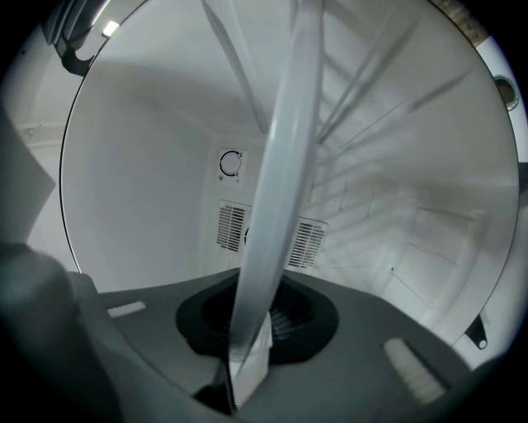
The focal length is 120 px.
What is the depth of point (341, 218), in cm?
19.8
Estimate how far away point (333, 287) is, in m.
0.07
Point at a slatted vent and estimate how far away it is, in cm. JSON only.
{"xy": [231, 226], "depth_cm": 22.9}
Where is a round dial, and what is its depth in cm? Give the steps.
Position in the image: (231, 163)
Endpoints: (230, 150), (230, 176)
Size in pixels = 176 - 150 = 26 px
Physical size ≈ 4.7 cm
Distance = focal length × physical size / size in pixels = 120 × 4.7 / 26 = 21.7 cm
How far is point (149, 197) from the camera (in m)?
0.12
